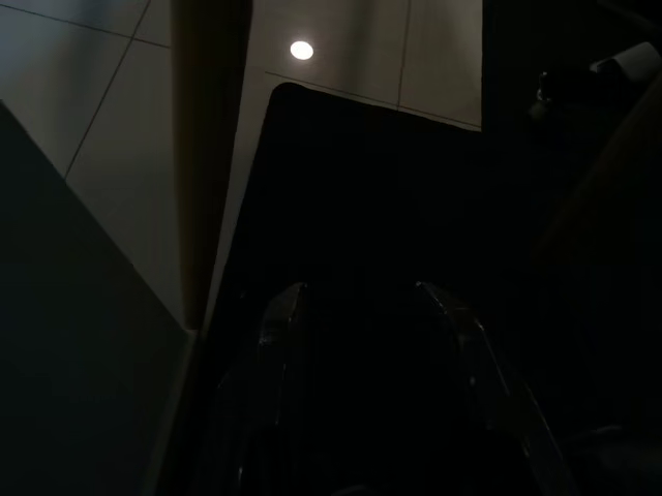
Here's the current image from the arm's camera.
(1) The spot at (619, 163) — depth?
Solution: It's roughly 53.6cm from the lens.
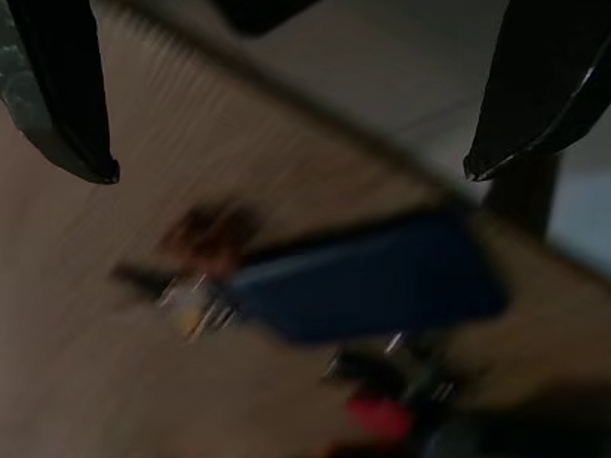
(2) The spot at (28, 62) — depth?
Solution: It's roughly 6.9cm from the lens.
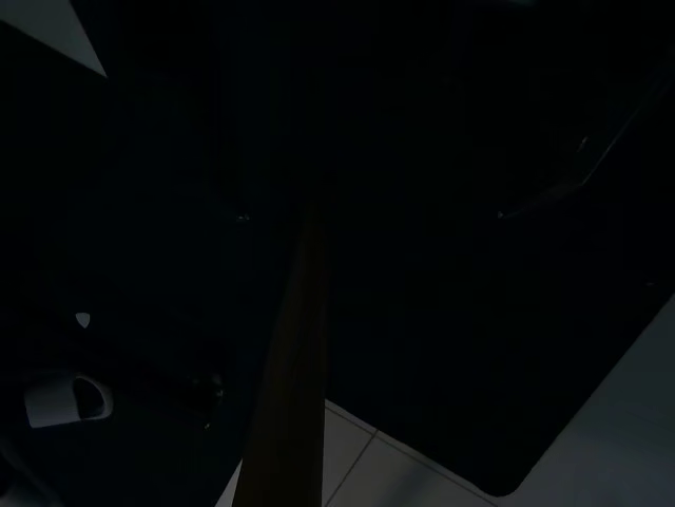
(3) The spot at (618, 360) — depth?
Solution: It's roughly 69.6cm from the lens.
